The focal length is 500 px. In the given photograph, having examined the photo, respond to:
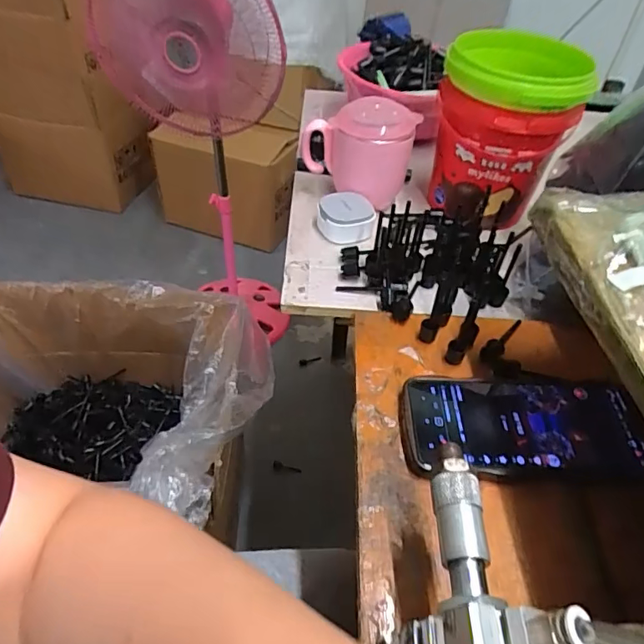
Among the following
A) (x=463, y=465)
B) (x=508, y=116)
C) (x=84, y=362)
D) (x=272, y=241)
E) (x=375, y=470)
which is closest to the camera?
(x=463, y=465)

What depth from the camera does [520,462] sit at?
31.9cm

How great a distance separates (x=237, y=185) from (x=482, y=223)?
114.6 centimetres

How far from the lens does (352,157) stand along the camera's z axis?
52.2cm

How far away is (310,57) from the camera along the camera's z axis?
1467 mm

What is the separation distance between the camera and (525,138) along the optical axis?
0.457 meters

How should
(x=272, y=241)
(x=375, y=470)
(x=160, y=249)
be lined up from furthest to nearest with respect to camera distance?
(x=160, y=249) > (x=272, y=241) > (x=375, y=470)

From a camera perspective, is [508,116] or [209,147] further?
[209,147]

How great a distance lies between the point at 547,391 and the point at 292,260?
0.815 ft

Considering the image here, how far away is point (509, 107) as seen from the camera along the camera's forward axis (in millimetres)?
441

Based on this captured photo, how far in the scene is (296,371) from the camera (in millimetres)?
1316

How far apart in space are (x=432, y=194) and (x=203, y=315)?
404 millimetres

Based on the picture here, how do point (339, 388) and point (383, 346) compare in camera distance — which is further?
point (339, 388)

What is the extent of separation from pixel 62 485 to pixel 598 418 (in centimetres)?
33.5

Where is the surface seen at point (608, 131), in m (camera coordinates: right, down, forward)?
(0.216, -0.143, 0.381)

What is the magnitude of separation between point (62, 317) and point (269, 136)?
0.965m

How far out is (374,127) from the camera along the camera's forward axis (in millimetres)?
487

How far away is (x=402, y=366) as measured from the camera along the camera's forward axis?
1.285 feet

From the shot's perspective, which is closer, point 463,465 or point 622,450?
point 463,465

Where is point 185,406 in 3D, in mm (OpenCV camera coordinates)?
(-220, 138, 803)

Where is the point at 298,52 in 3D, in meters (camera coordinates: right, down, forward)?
(-0.066, -0.754, 1.451)

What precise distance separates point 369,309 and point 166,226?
1.514 m

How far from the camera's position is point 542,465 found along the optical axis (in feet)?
1.047
